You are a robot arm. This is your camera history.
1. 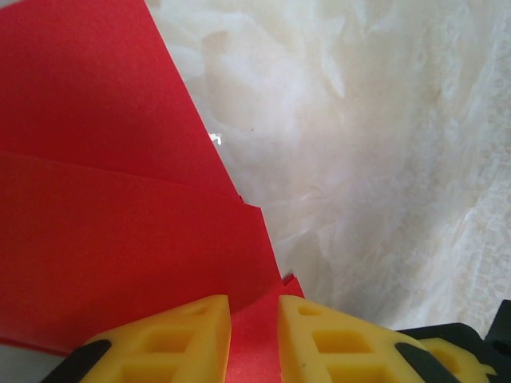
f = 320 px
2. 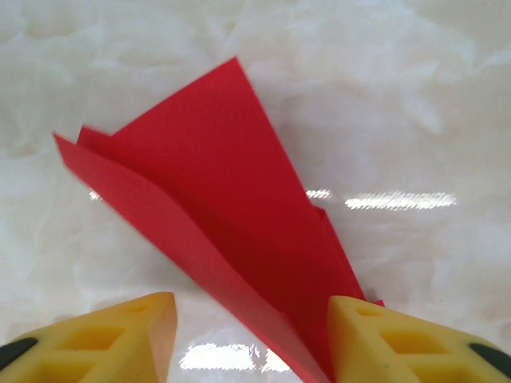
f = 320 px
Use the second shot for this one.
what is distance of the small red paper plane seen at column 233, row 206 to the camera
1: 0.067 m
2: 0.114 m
2: 0.114 m
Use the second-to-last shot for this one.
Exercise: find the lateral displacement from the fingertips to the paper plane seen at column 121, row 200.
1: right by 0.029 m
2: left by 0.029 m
2: left by 0.029 m
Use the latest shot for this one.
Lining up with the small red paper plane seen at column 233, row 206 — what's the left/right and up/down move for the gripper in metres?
Left by 0.007 m / up by 0.018 m.
